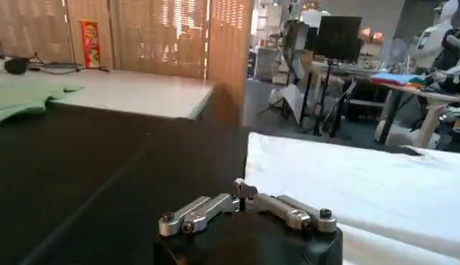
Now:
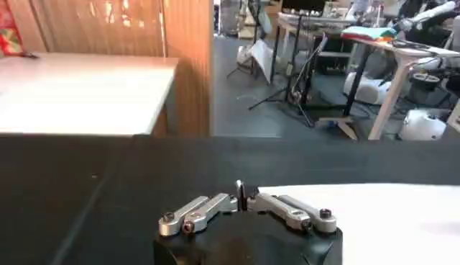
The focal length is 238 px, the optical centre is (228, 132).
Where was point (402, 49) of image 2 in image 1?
[429, 93]
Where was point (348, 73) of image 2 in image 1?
[380, 120]
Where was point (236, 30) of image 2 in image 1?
[271, 75]
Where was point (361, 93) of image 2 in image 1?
[392, 141]
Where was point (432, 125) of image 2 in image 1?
out of view
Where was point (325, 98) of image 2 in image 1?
[354, 141]
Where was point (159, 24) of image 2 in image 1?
[204, 54]
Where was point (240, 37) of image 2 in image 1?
[274, 82]
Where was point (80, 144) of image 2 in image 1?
[138, 118]
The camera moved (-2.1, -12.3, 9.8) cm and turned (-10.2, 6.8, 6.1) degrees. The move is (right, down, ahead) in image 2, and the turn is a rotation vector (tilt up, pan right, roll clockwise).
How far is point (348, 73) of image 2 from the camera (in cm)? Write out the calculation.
In image 1: (380, 120)
Lens distortion: small
Without the rotation = (380, 120) rotated by (10.2, -6.8, -6.1) degrees = (342, 65)
Disparity in y = 65 - 73 = -8 px, too small to triangulate
Depth by eye ≈ 361.6 cm
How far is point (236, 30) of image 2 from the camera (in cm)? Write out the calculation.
In image 1: (271, 75)
Lens distortion: small
Without the rotation = (271, 75) rotated by (10.2, -6.8, -6.1) degrees = (235, 26)
Disparity in y = 26 - 30 = -4 px, too small to triangulate
Depth by eye ≈ 575.7 cm
